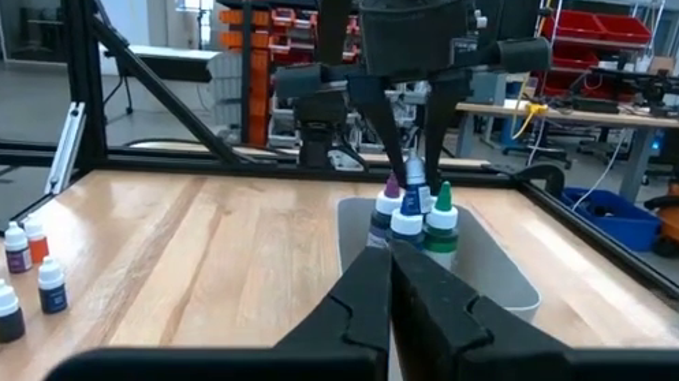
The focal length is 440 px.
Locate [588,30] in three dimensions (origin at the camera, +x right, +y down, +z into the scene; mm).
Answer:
(2074, -1334, 3595)

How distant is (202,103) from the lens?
3.669 m

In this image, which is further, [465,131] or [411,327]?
[465,131]

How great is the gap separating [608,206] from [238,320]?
2.859m

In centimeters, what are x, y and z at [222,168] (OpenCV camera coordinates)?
(-19.4, -3.7, 73.0)

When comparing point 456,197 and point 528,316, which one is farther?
point 456,197

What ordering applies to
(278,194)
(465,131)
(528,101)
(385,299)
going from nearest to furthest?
(385,299) < (278,194) < (528,101) < (465,131)

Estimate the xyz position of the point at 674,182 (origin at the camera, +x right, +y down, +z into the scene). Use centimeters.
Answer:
(199.3, -5.0, 257.3)

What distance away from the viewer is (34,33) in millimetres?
4672

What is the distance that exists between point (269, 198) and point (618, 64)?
3875 mm

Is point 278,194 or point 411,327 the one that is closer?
point 411,327

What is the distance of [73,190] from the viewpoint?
24.63 inches

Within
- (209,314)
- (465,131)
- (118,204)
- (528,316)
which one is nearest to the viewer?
(528,316)

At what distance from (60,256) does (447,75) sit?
0.425 meters

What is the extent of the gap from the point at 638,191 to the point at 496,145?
1.141m

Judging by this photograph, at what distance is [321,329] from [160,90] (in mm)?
693

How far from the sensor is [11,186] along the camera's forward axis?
2732mm

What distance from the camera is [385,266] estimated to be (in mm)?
88

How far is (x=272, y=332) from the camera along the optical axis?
1.223ft

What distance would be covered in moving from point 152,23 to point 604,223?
4492 mm

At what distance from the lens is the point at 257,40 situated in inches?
97.06

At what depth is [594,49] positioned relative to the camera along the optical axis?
11.927 ft

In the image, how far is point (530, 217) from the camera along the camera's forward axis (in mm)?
668
